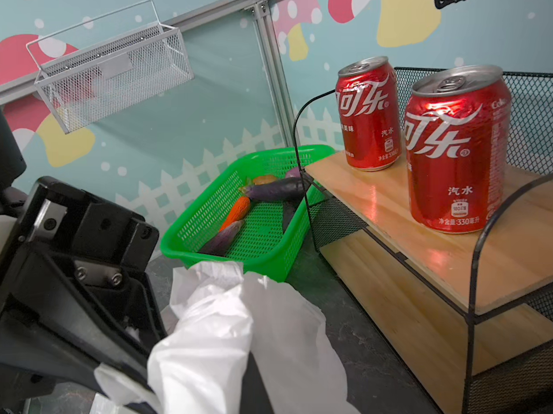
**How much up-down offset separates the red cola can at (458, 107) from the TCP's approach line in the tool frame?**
Up by 2.1 inches

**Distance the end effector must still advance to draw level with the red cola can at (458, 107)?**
5.7 inches

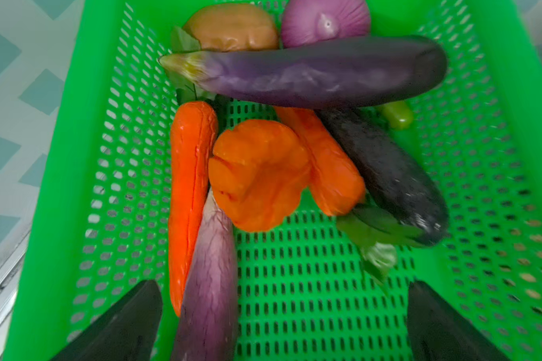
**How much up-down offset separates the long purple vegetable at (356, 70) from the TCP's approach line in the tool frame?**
Up by 2.0 inches

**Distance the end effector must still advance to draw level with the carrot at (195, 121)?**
5.0 inches

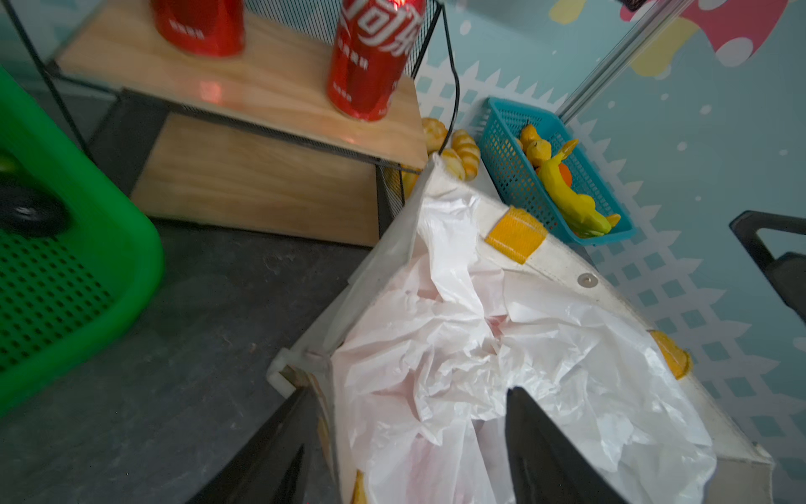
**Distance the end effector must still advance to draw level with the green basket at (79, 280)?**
6.5 inches

